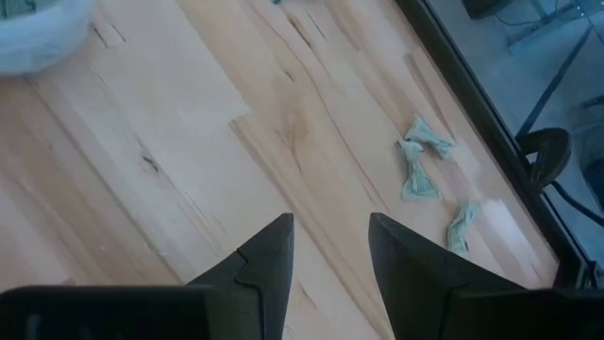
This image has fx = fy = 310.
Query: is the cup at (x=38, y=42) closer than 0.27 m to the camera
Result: yep
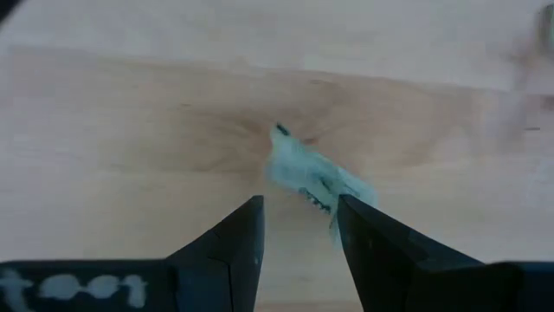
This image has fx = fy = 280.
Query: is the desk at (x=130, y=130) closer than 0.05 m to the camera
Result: nope
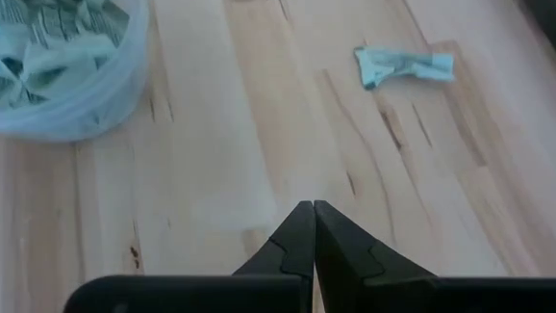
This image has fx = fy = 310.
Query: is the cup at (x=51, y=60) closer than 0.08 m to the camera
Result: nope
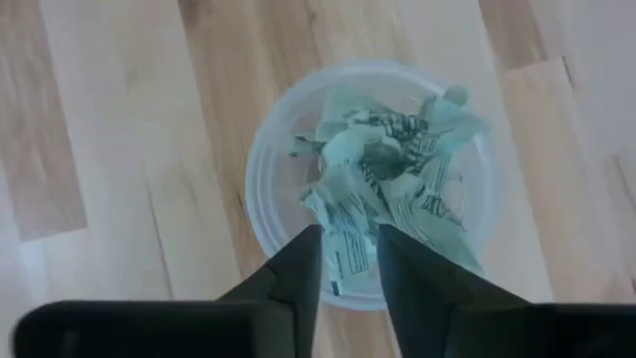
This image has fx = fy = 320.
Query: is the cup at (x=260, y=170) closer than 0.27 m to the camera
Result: yep
